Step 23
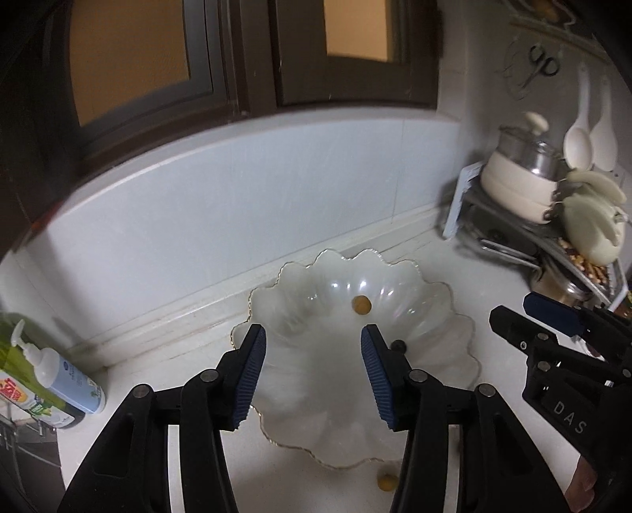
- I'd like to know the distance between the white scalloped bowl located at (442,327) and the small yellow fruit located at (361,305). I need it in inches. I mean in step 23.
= 4.7
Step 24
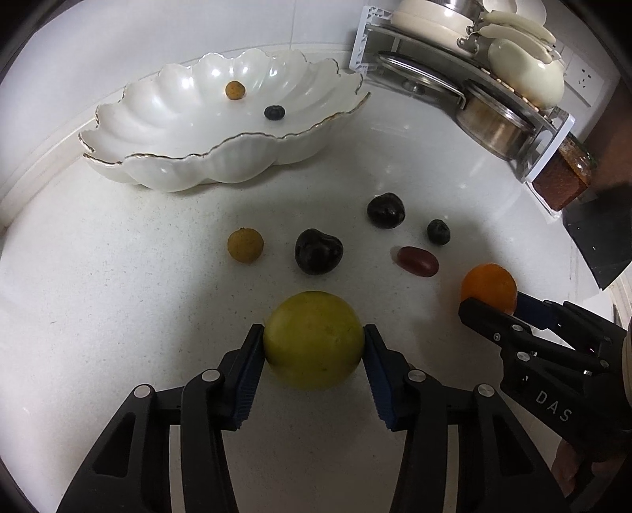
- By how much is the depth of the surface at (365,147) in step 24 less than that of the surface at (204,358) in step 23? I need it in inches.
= 2.8
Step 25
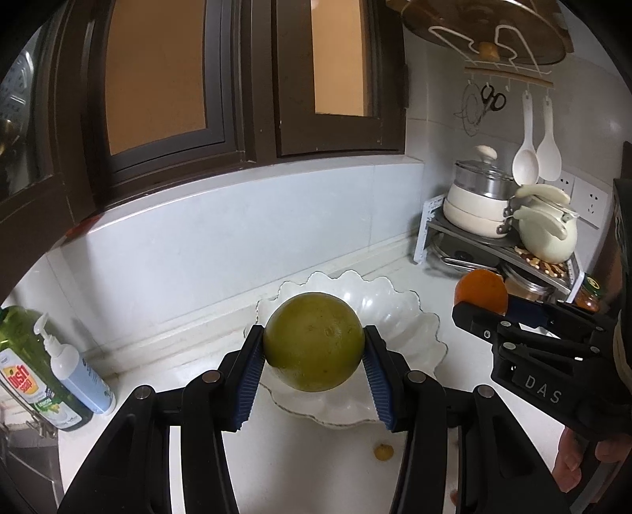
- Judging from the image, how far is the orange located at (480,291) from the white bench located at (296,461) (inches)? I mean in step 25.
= 10.7
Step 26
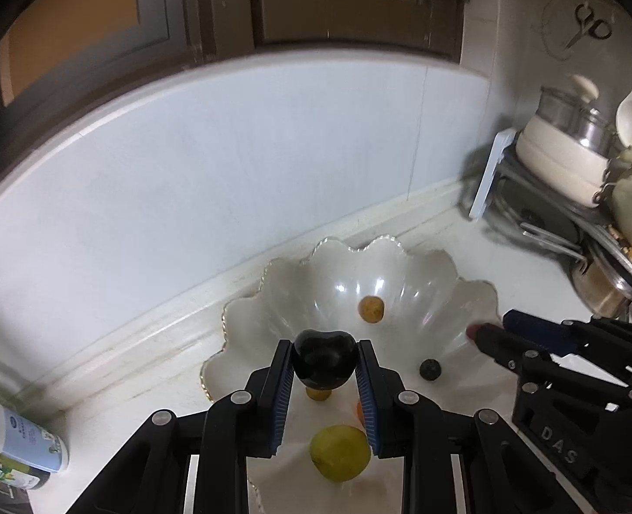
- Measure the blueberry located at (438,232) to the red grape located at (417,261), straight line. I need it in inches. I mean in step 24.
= 1.6
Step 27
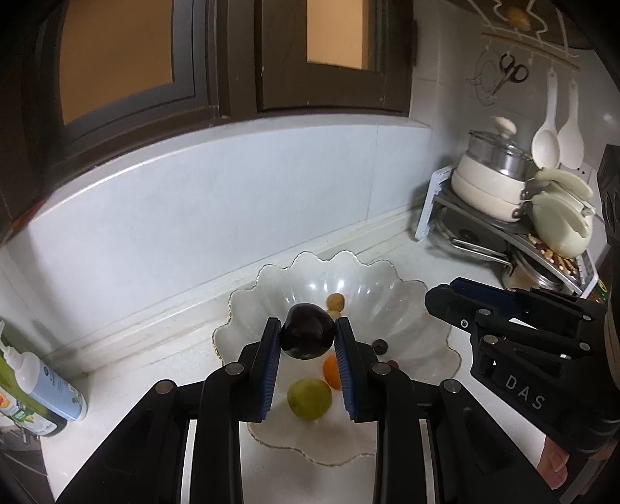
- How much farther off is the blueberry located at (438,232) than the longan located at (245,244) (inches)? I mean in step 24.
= 1.2
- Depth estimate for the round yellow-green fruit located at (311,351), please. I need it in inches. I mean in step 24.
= 3.6
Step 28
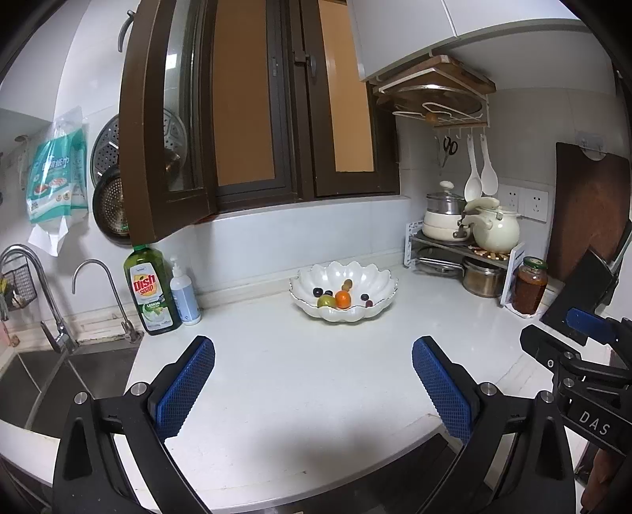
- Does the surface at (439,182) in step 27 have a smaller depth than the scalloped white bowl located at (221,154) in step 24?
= nope
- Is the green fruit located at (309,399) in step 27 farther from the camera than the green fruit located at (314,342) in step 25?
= yep
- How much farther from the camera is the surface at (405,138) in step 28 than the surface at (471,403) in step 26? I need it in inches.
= 22.6
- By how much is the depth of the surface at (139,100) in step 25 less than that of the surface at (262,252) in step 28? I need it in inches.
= 17.0
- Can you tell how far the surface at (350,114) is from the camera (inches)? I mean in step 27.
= 13.9
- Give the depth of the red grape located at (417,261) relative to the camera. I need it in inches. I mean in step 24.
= 6.2
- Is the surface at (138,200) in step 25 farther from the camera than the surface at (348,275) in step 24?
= yep
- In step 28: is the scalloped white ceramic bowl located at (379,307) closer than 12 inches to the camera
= nope
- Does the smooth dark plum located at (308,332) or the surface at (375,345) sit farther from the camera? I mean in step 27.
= surface at (375,345)
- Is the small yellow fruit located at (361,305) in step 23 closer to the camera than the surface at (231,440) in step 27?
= nope
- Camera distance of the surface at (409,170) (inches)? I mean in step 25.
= 19.7
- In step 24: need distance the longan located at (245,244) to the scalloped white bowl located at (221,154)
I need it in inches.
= 2.2
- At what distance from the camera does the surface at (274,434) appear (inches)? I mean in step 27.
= 7.1
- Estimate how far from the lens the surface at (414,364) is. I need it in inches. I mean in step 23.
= 10.8
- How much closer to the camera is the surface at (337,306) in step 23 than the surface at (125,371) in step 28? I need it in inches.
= 2.9
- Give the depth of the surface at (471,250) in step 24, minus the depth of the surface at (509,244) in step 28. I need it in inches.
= -13.1
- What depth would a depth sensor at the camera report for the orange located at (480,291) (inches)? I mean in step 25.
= 5.4
